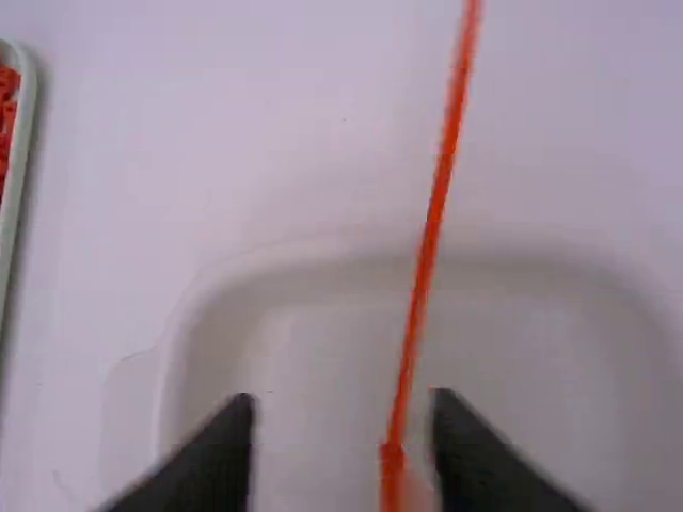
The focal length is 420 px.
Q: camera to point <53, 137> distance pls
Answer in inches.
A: Approximately 9.6 inches.
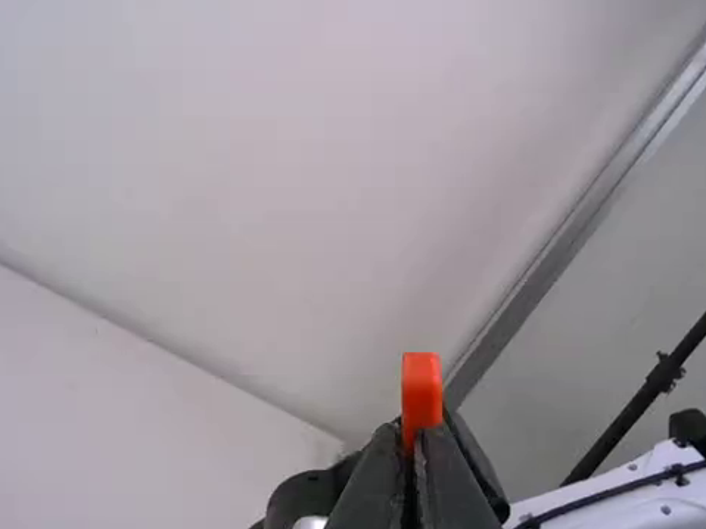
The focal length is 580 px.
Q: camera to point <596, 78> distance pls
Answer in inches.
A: Approximately 32.1 inches.
